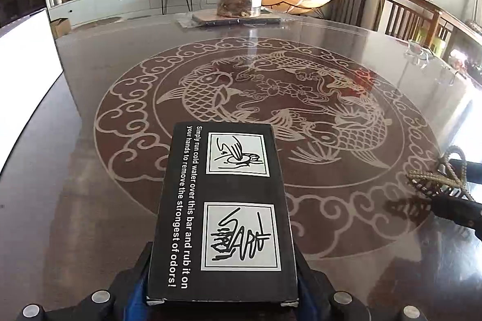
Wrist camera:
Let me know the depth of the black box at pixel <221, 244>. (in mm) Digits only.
96
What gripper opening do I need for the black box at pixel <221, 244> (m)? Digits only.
0.056
